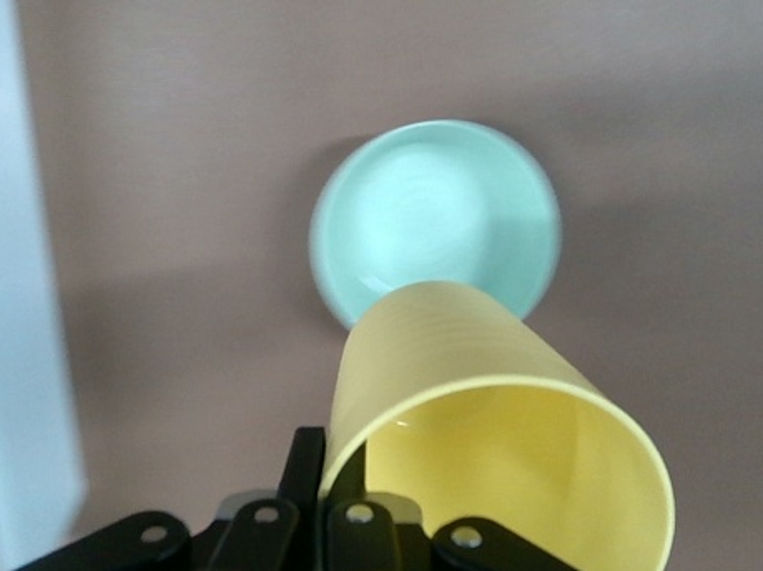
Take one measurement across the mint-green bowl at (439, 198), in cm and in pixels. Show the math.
Actual size: about 12.2 cm
Edges: (312, 227), (557, 215)
Apparent size = sqrt((557 - 312)^2 + (227 - 215)^2) = 245 px
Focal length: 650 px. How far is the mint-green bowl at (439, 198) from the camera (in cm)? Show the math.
Distance = focal length * actual size / apparent size = 650 * 12.2 / 245 = 32.4 cm
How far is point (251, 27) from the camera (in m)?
0.336
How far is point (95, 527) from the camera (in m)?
0.390
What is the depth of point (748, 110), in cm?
35.9
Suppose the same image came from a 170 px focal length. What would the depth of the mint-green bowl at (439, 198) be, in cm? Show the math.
Distance = focal length * actual size / apparent size = 170 * 12.2 / 245 = 8.5 cm
